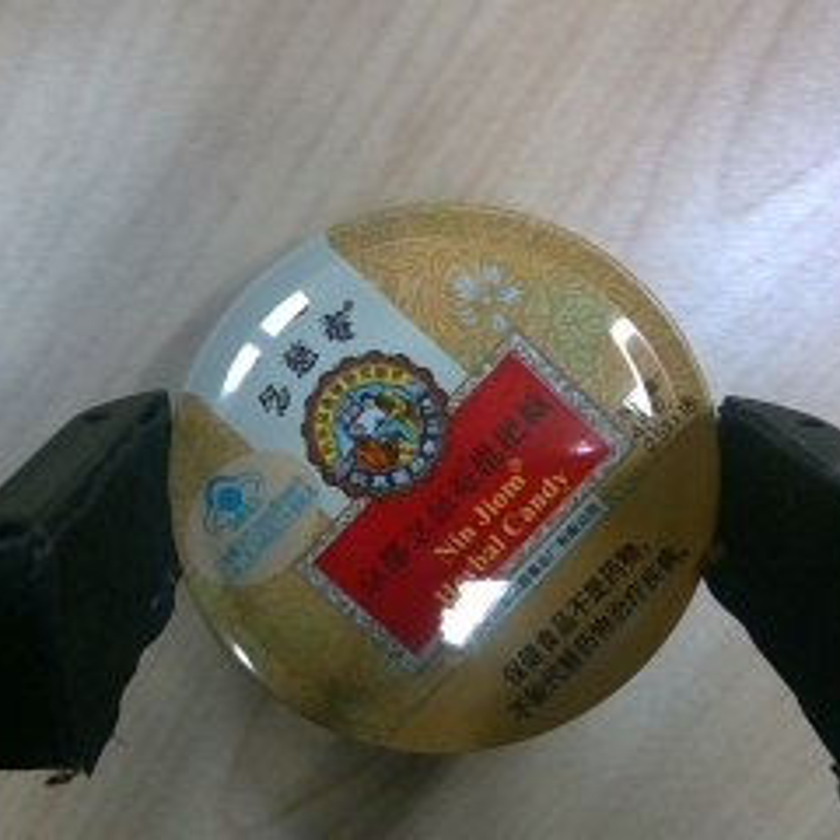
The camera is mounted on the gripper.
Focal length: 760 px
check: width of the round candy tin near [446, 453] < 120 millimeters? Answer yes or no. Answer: Yes
